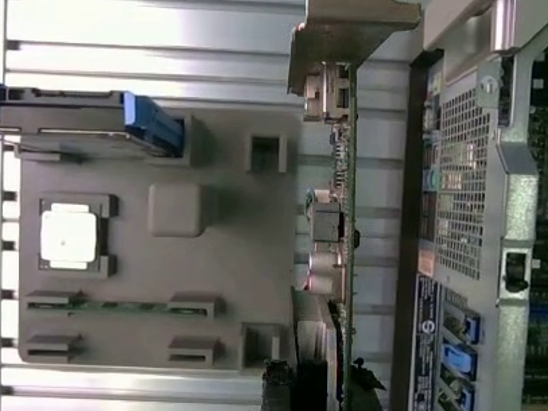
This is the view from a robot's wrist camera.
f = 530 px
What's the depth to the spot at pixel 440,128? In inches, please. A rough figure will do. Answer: The spot at pixel 440,128 sits about 15 inches away.
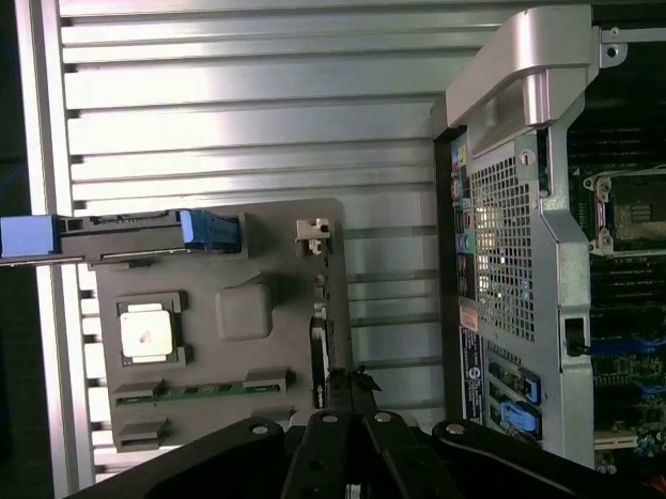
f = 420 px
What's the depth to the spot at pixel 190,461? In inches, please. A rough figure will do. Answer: The spot at pixel 190,461 sits about 3 inches away.
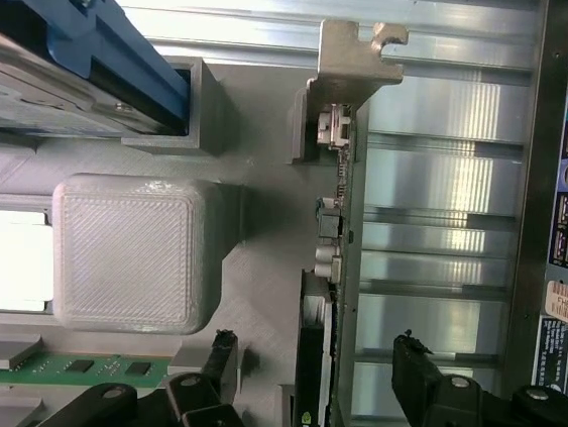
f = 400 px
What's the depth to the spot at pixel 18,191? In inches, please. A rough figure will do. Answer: The spot at pixel 18,191 sits about 8 inches away.
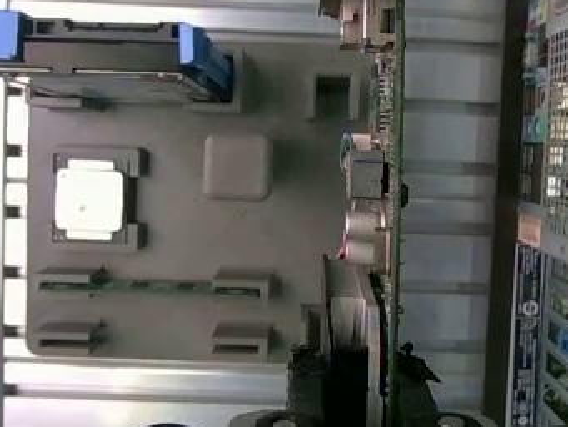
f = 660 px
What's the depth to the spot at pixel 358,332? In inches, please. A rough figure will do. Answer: The spot at pixel 358,332 sits about 5 inches away.
